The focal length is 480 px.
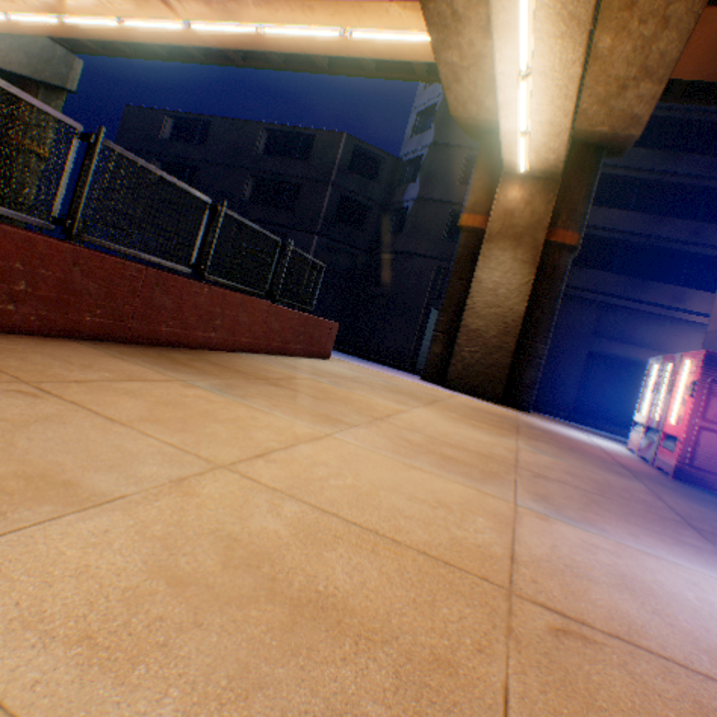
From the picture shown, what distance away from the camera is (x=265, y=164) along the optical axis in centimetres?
2814

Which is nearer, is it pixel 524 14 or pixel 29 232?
pixel 29 232

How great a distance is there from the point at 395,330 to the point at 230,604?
2410 cm

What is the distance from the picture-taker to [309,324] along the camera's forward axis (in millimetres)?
10184

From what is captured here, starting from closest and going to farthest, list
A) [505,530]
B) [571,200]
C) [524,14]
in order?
[505,530] → [524,14] → [571,200]

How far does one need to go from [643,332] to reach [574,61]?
17.7 metres

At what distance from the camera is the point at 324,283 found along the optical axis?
28.0 meters

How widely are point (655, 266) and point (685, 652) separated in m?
24.4

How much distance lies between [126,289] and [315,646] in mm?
4980

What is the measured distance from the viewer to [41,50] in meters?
18.5

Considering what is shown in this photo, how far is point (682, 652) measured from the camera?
80.2 inches

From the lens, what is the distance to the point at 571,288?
897 inches

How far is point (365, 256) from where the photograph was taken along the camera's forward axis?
2851 centimetres

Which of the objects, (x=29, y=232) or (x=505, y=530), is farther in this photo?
(x=29, y=232)

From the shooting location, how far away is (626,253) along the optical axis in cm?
2268

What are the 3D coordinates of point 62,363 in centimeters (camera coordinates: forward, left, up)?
(379, 233, -3)

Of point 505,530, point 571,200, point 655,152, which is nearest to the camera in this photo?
point 505,530

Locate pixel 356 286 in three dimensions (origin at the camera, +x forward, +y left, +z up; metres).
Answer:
(28.60, 0.15, 4.39)

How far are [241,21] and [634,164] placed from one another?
19.0 metres

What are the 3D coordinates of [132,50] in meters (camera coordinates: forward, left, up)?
(18.32, 9.10, 12.42)

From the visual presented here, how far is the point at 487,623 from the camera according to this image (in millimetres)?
1812

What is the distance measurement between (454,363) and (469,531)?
10.7 m

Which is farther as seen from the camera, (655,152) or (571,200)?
(655,152)
